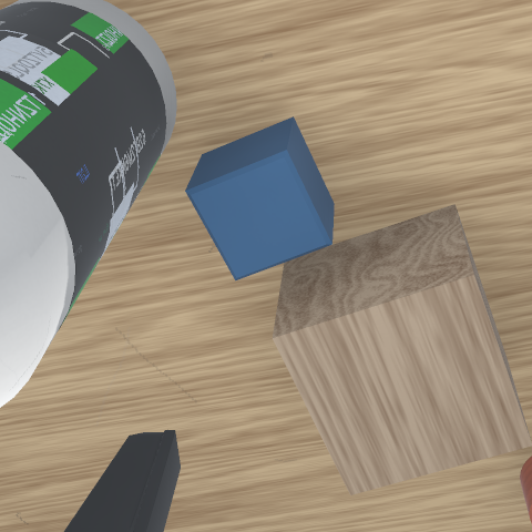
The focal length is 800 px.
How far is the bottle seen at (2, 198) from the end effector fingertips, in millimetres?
69

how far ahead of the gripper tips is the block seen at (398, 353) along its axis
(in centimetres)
7.2

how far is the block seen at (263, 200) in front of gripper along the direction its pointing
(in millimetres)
87

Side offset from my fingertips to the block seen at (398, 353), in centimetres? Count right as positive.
+1.1

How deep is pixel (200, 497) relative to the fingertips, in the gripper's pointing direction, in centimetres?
11.3

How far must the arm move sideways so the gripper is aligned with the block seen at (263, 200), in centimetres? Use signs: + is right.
-2.5

